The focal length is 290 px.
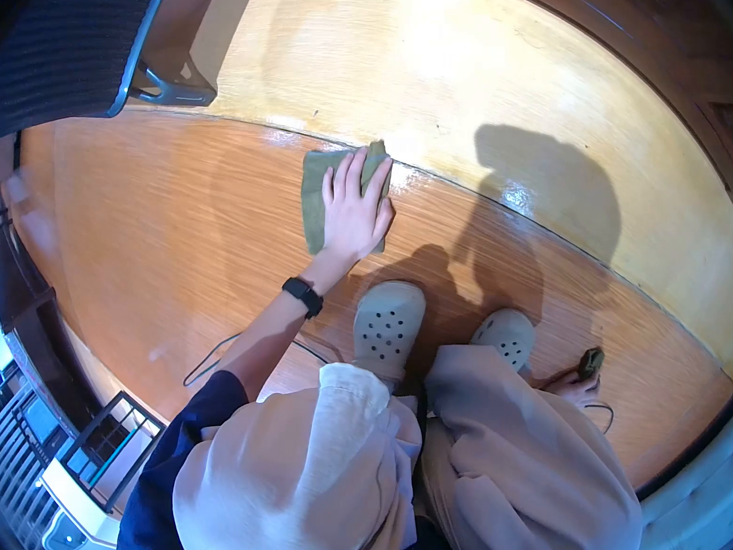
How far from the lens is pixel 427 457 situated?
0.326m

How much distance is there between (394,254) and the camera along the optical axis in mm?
432

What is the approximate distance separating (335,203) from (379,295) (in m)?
0.146

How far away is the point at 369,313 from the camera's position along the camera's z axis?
43.2 cm

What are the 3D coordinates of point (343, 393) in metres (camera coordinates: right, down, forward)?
(-0.013, 0.066, 0.152)

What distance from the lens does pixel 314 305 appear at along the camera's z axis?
380 mm

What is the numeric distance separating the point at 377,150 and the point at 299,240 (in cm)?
18.5

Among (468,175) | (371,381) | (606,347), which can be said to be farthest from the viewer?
(606,347)

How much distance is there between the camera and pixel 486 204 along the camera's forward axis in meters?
0.370

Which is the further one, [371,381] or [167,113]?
[167,113]

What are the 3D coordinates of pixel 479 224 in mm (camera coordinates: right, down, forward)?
(158, -72, 384)

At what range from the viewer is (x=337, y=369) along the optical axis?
0.168m

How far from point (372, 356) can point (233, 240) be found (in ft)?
1.038

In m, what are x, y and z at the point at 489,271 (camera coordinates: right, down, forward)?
(0.183, -0.007, 0.408)

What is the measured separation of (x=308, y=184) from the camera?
1.318 feet

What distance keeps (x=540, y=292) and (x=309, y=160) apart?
40.3 cm

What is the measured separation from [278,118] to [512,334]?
0.478 m

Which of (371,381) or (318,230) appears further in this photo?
(318,230)

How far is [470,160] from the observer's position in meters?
0.352

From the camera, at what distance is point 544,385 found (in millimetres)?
459

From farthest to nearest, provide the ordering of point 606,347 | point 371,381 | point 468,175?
point 606,347, point 468,175, point 371,381

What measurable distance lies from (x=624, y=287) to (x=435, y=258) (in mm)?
361

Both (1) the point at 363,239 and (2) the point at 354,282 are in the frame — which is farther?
(2) the point at 354,282
